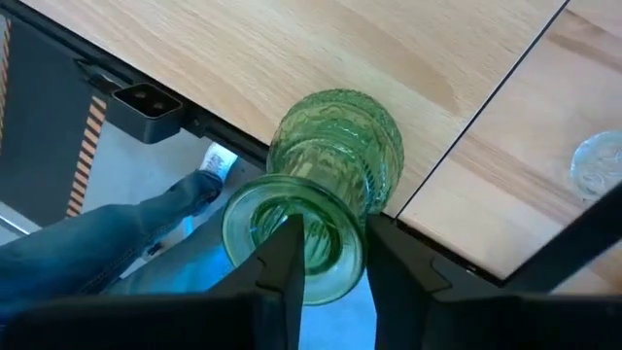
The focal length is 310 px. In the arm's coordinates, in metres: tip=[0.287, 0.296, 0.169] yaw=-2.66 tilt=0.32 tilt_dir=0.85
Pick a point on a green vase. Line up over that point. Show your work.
Green vase: at (335, 157)
Going straight down, the gripper lands at: (340, 226)
Error right in the image ≈ -0.010 m
Error up in the image ≈ 0.012 m
Image right, in the arm's axes = (cos(yaw), sin(yaw)) = (cos(-2.66), sin(-2.66)) = (-0.886, -0.463)
Image up, in the arm's axes = (-sin(yaw), cos(yaw)) = (0.463, -0.886)
Move = error right × image right + error up × image up = -0.010 × (-0.886, -0.463) + 0.012 × (0.463, -0.886) = (0.014, -0.006) m
New position = tip + move = (0.287, 0.296) + (0.014, -0.006) = (0.301, 0.290) m
Length of the move = √(0.014² + (-0.006)²) = 0.015 m
Lined up already (within 0.02 m)? 0.015 < 0.02, so yes
